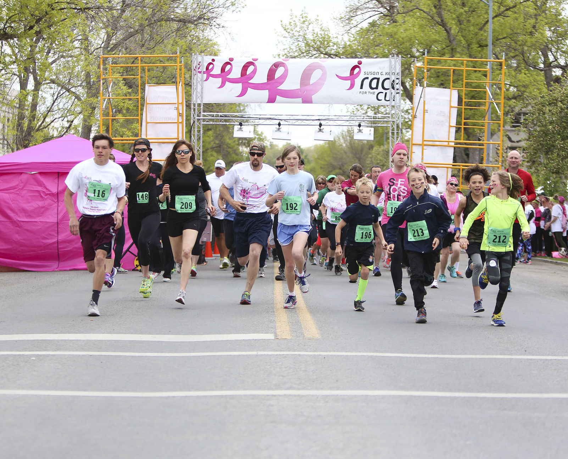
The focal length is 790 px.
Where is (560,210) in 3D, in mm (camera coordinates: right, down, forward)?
(7978, -537, 22844)

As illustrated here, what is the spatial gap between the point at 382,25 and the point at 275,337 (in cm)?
3592

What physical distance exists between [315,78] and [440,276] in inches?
377

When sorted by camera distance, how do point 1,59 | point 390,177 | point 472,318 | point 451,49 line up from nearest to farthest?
point 472,318 < point 390,177 < point 1,59 < point 451,49

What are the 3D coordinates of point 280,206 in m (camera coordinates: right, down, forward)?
(-0.04, -0.27, 9.49)

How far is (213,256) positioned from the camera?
20.6 m

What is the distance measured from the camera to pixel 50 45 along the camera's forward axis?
68.6 ft

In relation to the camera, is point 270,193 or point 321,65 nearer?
point 270,193

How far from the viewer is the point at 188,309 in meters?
9.47

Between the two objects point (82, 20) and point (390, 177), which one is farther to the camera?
point (82, 20)

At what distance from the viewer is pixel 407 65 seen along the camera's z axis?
39.4 m

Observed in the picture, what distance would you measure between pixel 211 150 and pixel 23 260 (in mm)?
49172

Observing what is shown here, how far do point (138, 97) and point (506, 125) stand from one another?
24367 mm

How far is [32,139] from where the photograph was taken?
1040 inches

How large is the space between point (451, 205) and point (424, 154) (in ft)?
23.1

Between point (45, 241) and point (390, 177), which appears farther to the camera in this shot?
point (45, 241)

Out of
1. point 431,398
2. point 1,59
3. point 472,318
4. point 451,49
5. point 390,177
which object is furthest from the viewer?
point 451,49

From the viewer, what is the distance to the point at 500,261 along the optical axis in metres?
8.89

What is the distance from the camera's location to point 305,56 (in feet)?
138

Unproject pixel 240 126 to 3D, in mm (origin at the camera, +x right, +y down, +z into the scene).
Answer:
(-1342, -3198, 24656)

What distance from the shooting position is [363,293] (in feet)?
33.9

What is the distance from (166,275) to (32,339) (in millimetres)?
6111

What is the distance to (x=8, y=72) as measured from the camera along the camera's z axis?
68.3 ft
